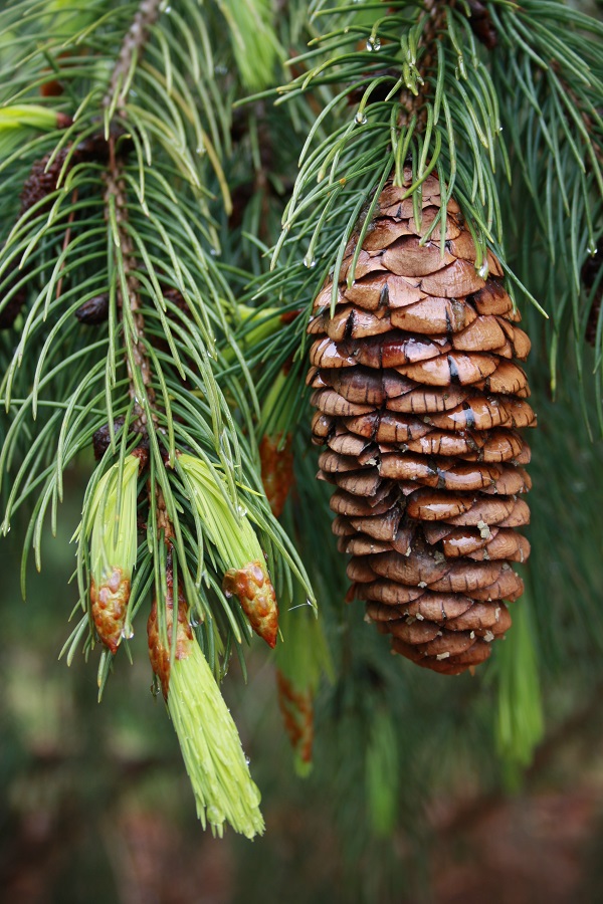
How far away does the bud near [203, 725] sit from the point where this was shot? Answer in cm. 23.5 cm from the camera.
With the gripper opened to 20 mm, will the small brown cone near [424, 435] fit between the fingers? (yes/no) No
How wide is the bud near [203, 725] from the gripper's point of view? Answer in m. Best guess: 0.011 m.
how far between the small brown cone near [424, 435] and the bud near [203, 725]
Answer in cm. It's about 7.3 cm.
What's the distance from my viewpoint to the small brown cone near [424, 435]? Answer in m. Somewhere near 0.247 m.
